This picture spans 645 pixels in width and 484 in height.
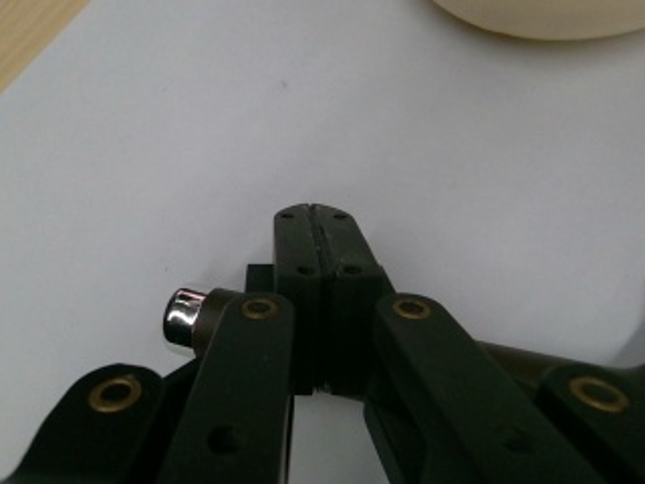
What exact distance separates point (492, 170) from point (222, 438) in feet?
0.328

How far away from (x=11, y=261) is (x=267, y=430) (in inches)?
5.51

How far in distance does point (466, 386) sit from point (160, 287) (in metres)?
0.098

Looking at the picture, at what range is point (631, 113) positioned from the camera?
4.70 inches

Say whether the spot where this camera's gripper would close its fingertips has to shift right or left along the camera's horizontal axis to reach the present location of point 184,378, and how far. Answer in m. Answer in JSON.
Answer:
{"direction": "left", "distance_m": 0.020}

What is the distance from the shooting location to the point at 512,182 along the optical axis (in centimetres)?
11.9

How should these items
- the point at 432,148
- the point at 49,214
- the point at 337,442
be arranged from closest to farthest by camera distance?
the point at 337,442, the point at 432,148, the point at 49,214

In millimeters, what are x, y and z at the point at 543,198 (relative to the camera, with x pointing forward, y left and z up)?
(116, -56, 11)

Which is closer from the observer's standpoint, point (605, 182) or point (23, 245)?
point (605, 182)

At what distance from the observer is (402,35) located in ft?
0.469

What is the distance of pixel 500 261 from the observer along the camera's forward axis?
0.113m

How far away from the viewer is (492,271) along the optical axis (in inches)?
4.44

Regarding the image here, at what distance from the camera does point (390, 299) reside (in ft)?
0.253

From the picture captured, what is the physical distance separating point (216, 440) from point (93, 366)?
0.303 ft

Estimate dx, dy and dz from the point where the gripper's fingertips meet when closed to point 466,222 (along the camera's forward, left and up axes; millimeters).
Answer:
(6, -38, 7)

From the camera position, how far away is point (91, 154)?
0.153 metres

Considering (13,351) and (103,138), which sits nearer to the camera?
(13,351)

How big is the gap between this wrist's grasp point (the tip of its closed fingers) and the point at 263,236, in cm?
2.3

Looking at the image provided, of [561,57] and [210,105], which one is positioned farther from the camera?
[210,105]

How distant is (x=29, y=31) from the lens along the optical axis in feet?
0.718

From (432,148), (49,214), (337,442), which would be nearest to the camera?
(337,442)

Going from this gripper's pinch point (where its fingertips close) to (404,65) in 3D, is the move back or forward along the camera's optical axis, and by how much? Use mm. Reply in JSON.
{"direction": "forward", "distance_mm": 26}

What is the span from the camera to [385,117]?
0.437 feet

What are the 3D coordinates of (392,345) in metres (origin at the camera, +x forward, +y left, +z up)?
(0.069, -0.011, -0.016)

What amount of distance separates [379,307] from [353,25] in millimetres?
112

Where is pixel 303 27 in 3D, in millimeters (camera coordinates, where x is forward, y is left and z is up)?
(153, 7, 75)
